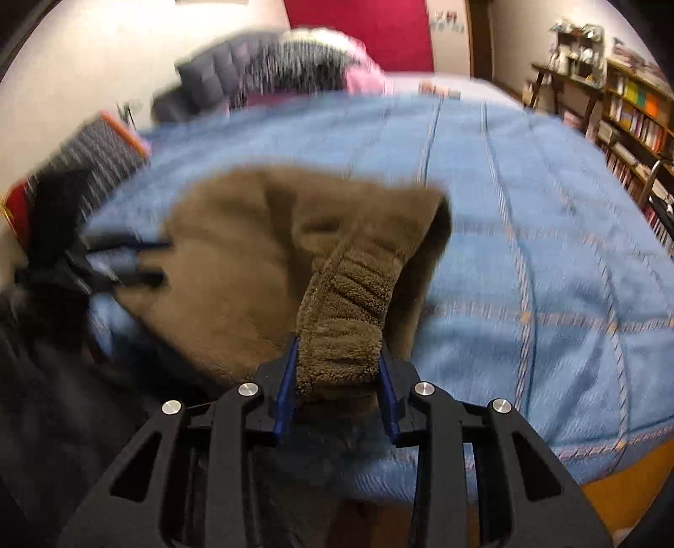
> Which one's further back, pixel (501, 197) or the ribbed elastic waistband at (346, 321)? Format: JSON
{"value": "pixel (501, 197)"}
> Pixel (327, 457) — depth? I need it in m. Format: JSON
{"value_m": 0.168}
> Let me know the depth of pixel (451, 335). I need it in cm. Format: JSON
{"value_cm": 18.9}
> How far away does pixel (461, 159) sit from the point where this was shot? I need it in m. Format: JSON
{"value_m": 0.403}
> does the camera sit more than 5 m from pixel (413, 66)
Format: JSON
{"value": false}
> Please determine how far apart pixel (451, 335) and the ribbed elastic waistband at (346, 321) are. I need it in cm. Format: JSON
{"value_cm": 11.8}
